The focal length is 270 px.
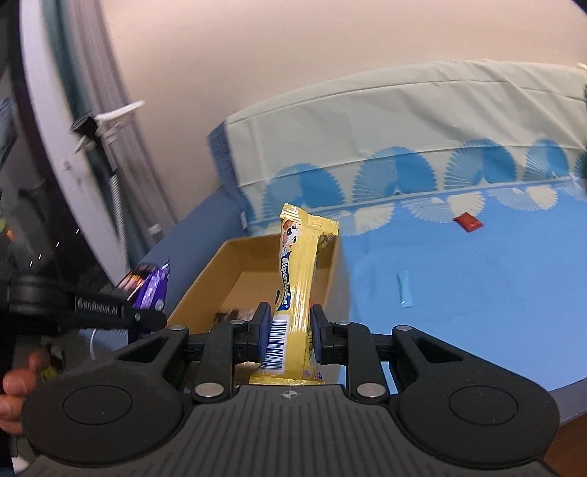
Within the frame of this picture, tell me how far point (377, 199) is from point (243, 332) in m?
0.775

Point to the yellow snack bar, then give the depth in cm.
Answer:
(299,279), 13.3 cm

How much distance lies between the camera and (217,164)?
876 millimetres

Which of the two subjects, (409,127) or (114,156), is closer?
(409,127)

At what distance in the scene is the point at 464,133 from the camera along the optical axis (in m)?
0.645

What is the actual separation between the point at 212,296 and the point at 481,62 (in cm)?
101.8

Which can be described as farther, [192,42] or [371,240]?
[192,42]

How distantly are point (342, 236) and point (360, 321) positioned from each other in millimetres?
315

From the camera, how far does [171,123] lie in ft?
3.291

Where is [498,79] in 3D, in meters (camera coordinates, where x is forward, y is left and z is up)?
(0.545, -0.638, 0.514)

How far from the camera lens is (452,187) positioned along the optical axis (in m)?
0.723

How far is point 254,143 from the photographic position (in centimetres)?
82.3

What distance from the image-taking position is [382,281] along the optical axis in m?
0.561

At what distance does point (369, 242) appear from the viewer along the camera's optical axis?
27.29 inches

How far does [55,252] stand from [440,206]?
1.689 m

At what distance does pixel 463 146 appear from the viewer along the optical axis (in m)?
0.663

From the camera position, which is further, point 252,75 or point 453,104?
point 252,75

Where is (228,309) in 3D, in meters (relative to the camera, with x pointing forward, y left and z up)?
(0.574, 0.136, -0.139)
